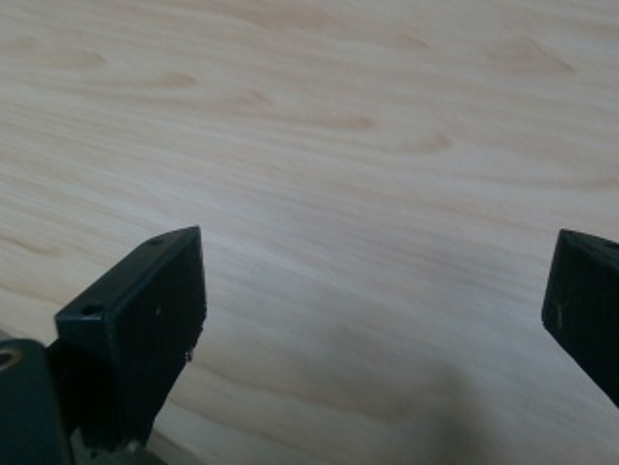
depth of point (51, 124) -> 18.7 centimetres
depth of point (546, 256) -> 14.1 centimetres
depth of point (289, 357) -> 13.0 centimetres
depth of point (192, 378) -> 12.9 centimetres
